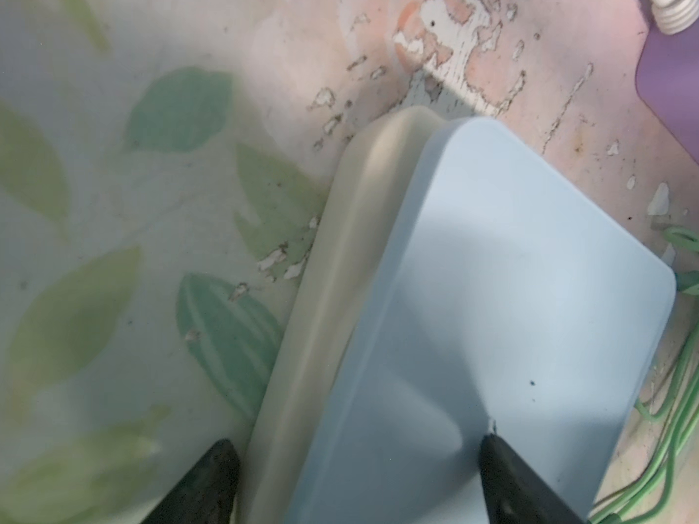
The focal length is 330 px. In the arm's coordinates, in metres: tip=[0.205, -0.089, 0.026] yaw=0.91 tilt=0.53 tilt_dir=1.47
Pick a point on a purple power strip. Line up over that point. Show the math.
Purple power strip: at (697, 83)
Where the gripper would land: (357, 442)
Error right in the picture ≈ 0.153 m
Error up in the picture ≈ 0.106 m
Picture right, in the arm's axes = (cos(yaw), sin(yaw)) = (cos(0.91), sin(0.91)) = (0.614, 0.790)
Picture up, in the arm's axes = (-sin(yaw), cos(yaw)) = (-0.790, 0.614)
Move = error right * picture right + error up * picture up = 0.153 * (0.614, 0.790) + 0.106 * (-0.790, 0.614) = (0.010, 0.186) m
Target = tip + move = (0.205, -0.089) + (0.010, 0.186) = (0.215, 0.097) m
Length of the move = sqrt(0.010^2 + 0.186^2) = 0.186 m
Lined up before the move (within 0.02 m)? 0.186 >= 0.02, so no
